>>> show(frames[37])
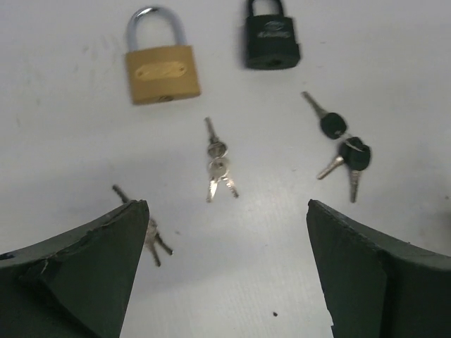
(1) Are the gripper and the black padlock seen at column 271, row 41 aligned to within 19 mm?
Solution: no
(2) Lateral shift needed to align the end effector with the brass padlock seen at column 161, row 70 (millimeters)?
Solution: left: 65 mm
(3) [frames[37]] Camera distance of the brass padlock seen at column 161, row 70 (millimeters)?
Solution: around 267 mm
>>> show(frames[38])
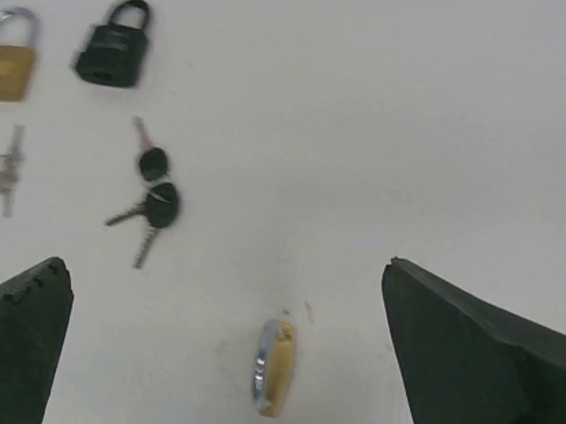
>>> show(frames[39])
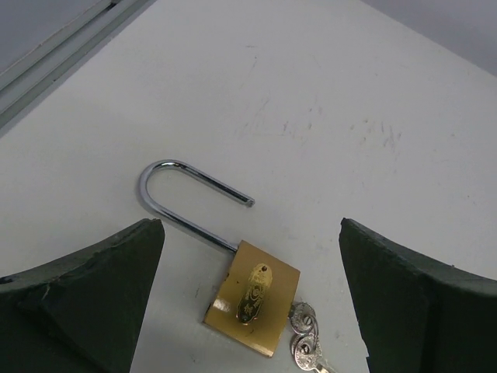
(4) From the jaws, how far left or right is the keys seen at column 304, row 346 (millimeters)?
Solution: right: 35 mm
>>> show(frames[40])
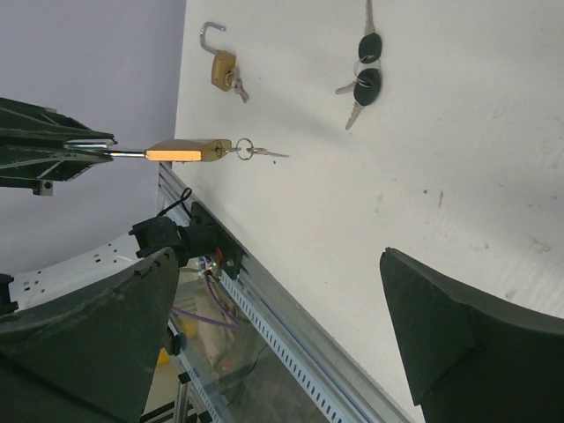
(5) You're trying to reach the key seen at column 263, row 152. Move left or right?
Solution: left
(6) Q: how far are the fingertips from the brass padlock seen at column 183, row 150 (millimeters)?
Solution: around 158 mm
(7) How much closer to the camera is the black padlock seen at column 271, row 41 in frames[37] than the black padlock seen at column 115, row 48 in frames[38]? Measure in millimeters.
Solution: 176 mm
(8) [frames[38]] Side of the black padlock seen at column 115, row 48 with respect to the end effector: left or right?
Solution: left
